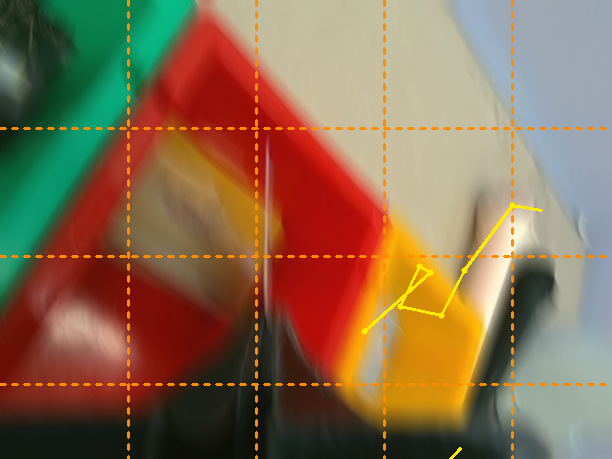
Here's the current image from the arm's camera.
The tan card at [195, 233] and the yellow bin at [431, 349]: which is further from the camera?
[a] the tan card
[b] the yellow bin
[b]
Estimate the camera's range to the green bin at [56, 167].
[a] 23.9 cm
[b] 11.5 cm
[b]
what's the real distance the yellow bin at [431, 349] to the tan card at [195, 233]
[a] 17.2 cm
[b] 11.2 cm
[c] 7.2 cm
[a]
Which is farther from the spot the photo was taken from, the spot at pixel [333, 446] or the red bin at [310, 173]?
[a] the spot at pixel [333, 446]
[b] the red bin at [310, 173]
[b]
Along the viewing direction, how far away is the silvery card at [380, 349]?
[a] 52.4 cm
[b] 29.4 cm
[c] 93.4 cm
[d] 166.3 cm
[b]
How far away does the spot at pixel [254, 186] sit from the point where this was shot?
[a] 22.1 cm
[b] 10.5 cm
[a]
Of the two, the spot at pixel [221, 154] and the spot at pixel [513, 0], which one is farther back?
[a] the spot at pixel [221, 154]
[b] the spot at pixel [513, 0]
[b]
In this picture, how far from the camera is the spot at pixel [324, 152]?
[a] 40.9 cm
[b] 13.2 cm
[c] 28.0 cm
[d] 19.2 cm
[d]
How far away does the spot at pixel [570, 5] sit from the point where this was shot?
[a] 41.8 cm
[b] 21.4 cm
[a]
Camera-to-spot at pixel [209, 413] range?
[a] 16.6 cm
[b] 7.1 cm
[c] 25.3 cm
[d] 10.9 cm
[b]
